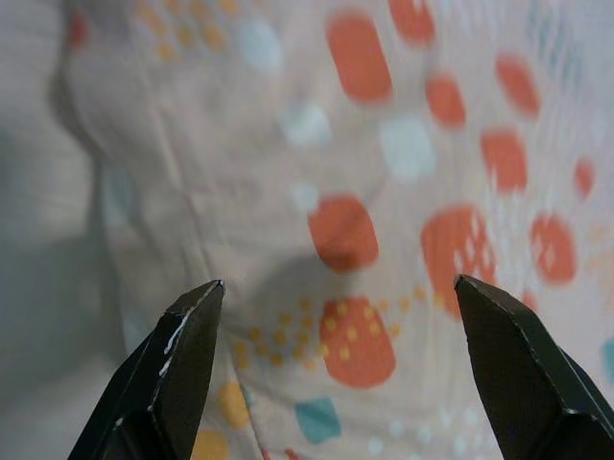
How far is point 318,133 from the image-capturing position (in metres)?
0.15

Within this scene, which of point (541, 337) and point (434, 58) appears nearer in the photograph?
point (541, 337)

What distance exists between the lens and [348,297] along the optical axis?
0.502 ft

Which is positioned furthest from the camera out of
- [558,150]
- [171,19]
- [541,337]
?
[558,150]

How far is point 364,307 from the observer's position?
0.15 m

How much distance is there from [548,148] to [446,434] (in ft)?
0.47

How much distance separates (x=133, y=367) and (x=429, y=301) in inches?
4.72

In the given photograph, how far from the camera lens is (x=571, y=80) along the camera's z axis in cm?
20.1

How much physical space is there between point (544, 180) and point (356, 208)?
0.10 m

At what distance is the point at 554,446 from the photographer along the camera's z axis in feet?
0.23

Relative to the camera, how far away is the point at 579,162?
0.20 meters

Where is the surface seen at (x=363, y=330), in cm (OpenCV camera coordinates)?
(2.1, 4.0, 15.3)

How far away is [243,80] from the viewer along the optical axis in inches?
5.51

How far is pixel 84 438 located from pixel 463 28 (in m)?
0.20

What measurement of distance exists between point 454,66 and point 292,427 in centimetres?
16.7

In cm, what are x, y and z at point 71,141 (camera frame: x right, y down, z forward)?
(-10.4, -3.8, 16.9)

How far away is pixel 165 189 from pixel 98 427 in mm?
97

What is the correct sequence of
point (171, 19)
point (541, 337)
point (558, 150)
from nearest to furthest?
1. point (541, 337)
2. point (171, 19)
3. point (558, 150)

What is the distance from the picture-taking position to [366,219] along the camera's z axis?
156 mm

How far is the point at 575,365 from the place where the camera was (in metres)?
0.07

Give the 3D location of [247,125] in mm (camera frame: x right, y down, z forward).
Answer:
(-23, -37, 140)
